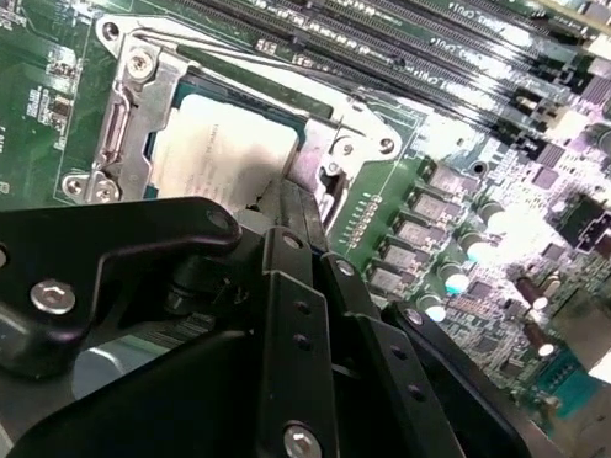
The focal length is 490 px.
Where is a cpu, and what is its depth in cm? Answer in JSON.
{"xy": [214, 152], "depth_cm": 15.7}
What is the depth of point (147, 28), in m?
0.148
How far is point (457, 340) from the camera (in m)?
0.195
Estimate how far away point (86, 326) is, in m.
0.073
